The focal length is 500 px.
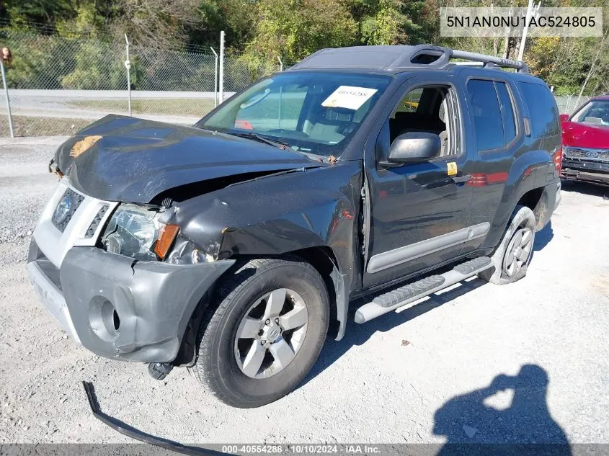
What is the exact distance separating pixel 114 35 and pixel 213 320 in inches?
1057

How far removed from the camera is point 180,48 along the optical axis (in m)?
25.6

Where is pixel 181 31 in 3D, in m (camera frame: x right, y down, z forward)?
(-6.77, -10.86, 27.36)

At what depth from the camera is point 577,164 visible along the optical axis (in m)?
9.30

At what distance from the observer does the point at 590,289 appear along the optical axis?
5.15 metres

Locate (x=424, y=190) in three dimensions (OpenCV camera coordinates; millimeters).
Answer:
(858, -267, 3531)

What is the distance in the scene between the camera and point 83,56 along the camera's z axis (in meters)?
17.8

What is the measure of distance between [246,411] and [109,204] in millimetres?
1422

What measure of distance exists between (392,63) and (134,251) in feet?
7.68

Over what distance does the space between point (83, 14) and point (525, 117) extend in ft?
87.2

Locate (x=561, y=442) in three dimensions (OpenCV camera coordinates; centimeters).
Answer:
(149, 125, 288)

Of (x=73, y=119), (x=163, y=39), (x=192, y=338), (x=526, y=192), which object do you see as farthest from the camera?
(x=163, y=39)

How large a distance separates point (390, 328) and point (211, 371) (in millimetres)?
1850

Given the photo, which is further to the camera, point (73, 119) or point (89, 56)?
point (89, 56)

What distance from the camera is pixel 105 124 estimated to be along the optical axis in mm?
3326

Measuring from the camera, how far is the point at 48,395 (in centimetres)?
288

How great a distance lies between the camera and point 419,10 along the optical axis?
109 ft

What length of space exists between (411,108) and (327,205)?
2.15m

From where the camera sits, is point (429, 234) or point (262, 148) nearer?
point (262, 148)

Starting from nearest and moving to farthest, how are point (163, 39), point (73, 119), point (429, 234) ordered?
point (429, 234), point (73, 119), point (163, 39)

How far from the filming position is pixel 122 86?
20.1 m

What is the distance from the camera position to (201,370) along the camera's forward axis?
8.52 ft

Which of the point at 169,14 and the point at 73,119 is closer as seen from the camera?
the point at 73,119
